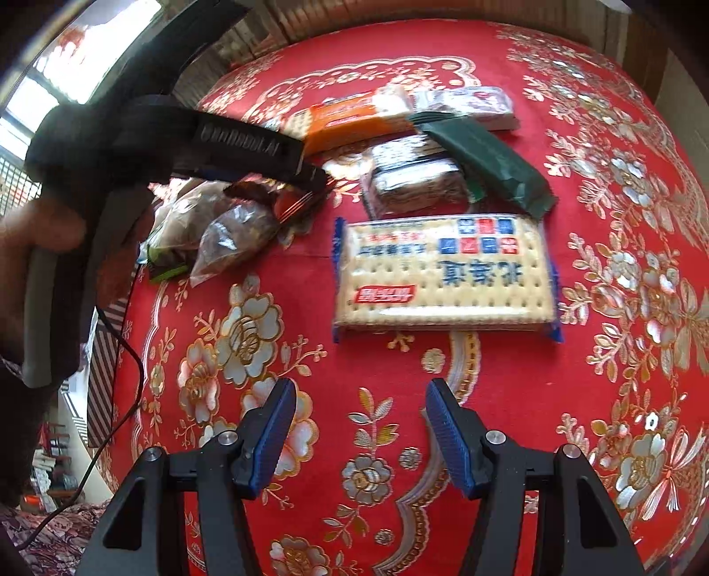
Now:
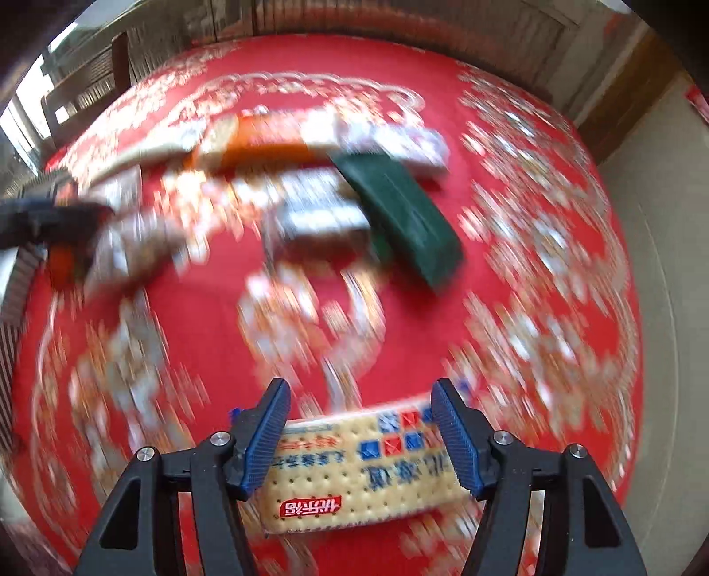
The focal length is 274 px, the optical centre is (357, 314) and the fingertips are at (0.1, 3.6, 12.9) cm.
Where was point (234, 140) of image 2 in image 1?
[312, 127]
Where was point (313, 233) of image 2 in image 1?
[408, 183]
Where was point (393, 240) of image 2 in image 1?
[484, 179]
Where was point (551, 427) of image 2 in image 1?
[661, 366]
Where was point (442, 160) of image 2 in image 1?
[510, 110]
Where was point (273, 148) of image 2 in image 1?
[350, 126]
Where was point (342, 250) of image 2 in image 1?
[439, 198]
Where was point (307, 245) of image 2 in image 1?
[406, 197]
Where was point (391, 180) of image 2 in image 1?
[469, 132]
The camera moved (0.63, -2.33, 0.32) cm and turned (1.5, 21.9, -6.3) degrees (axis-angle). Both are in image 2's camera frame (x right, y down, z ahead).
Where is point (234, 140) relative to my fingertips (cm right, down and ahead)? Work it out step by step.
Match in image 1: (312, 127)
Lens distortion: noticeable, but triangulation still works here
Without the rotation = (312, 127) rotated by (-1.5, -21.9, 6.3) degrees = (218, 103)
Shift in y = 103 − 140 = -37 px
Pixels from centre = 103 − 314 = -211 px
Depth = (focal length × move down − pixels from centre × move ahead) / shift = (274 × (-2.33) − (-211) × 0.32) / (-37) = (-638.42 − (-67.52)) / (-37) = -570.9 / (-37) = 15.4 cm
Right of the camera ≈ -8.9 cm
Down from the camera ≈ -12.7 cm
From the fingertips = (right, down, depth) − fingertips = (-8.9, -12.7, 15.4) − (0.1, 3.6, 12.9) = (-9.0, -16.3, 2.5) cm
Between the fingers? no
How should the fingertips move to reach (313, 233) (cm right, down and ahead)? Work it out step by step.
Match in image 1: (408, 183)
Lens distortion: too large to triangulate
Depth by eye ≈ 13.7 cm
Right of the camera ≈ -2.2 cm
Down from the camera ≈ -4.2 cm
From the fingertips = (right, down, depth) − fingertips = (-2.2, -4.2, 13.7) − (0.1, 3.6, 12.9) = (-2.3, -7.8, 0.8) cm
Between the fingers? no
